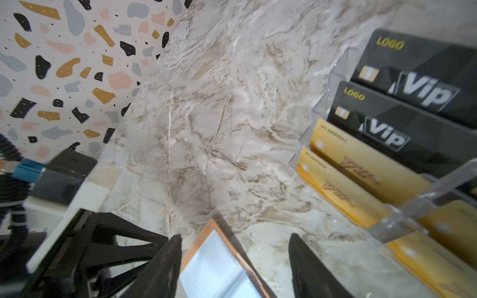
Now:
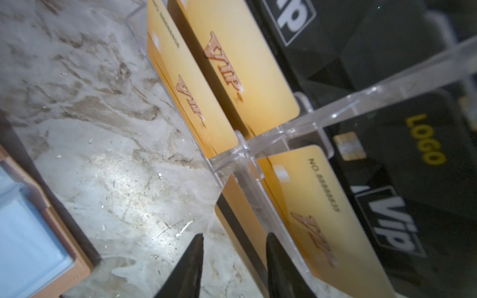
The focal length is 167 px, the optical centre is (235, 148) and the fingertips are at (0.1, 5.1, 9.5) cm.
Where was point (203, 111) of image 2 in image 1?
[351, 197]
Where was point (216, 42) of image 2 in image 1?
[349, 160]
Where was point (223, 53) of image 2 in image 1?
[356, 164]
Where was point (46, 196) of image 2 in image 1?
[258, 277]
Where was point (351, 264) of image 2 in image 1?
out of view
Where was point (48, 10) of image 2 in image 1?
[241, 170]
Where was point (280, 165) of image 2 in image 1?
[436, 220]
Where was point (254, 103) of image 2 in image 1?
[389, 184]
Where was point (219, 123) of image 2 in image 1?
[370, 202]
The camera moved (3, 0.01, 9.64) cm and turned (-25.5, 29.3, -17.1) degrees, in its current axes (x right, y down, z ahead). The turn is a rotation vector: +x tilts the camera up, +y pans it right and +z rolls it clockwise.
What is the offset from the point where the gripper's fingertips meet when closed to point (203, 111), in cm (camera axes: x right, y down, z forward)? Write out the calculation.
In image 1: (351, 197)
Lens distortion: small
Corrected for the turn = (351, 197) rotated by (25.5, -29.3, 17.1) degrees = (244, 133)
Shift in x = 244 − 203 = 41 px
Pixels from centre = 244 − 235 = 9 px
Depth = (focal length × move right − pixels from centre × move ahead) / shift = (167 × 3 − 9 × 9.64) / 41 = (501 − 86.76) / 41 = 414.24 / 41 = 10.1 cm
Right of the camera = (x − centre x) × depth / focal length = (203 − 235) × 10.1 / 167 = -1.9 cm
Down from the camera = (y − centre y) × depth / focal length = (111 − 148) × 10.1 / 167 = -2.2 cm
Offset = (right, down, depth) − fingertips = (-1.9, -2.2, 10.1) − (0.1, 5.1, 9.5) = (-2.0, -7.3, 0.6) cm
If I closed now, would that point be between the fingertips? no
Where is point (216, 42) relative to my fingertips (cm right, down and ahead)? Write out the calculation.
In image 1: (349, 160)
Lens distortion: small, but non-square pixels can throw off triangulation
Estimated depth ≈ 7.8 cm
Right of the camera ≈ -0.9 cm
Down from the camera ≈ -4.6 cm
Offset = (right, down, depth) − fingertips = (-0.9, -4.6, 7.8) − (0.1, 5.1, 9.5) = (-1.0, -9.7, -1.7) cm
If I closed now, would that point be between the fingertips? no
